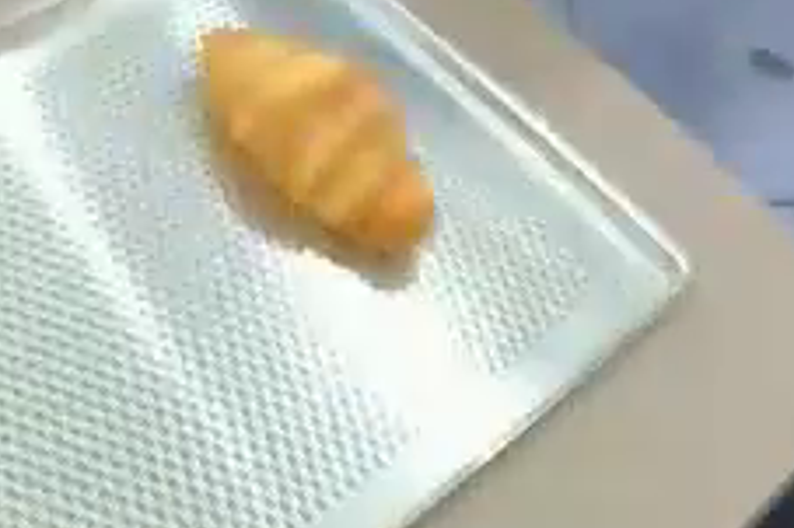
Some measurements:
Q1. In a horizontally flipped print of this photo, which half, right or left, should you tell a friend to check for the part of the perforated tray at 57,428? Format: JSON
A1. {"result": "right"}

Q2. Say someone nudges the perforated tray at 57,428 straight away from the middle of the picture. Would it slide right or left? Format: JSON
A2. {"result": "left"}

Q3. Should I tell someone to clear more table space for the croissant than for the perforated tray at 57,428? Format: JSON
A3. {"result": "no"}

